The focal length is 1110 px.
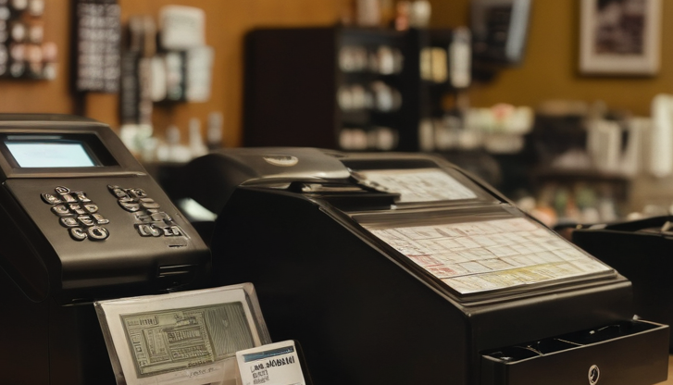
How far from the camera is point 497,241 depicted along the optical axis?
1.21 metres

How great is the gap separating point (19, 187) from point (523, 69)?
5.54 m

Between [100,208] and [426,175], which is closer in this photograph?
[100,208]

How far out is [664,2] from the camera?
5867 millimetres

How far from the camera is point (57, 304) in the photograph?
3.52 ft

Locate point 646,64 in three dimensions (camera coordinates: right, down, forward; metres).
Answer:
(1.66, -0.69, 5.93)

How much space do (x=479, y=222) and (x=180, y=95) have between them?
3.81 meters

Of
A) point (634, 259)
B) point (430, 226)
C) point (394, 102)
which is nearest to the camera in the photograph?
point (430, 226)

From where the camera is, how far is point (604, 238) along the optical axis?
1552 millimetres

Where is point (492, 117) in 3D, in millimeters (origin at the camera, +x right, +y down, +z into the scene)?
(845, -407, 5976)

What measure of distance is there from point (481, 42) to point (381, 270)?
5.40 m

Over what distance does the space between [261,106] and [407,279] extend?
4.62 metres

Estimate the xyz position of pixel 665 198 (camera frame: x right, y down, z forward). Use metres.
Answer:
(1.69, 0.03, 5.69)

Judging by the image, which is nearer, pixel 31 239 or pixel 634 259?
pixel 31 239

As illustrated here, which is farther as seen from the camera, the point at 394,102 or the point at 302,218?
the point at 394,102

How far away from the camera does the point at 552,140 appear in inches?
232

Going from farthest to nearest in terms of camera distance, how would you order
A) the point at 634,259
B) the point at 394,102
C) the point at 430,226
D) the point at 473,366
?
the point at 394,102, the point at 634,259, the point at 430,226, the point at 473,366

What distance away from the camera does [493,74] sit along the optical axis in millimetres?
6506

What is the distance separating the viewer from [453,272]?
1074mm

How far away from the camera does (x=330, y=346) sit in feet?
3.66

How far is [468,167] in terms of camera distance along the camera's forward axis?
18.3 ft

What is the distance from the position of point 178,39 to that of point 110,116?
0.45m

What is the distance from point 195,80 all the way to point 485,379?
13.5 feet
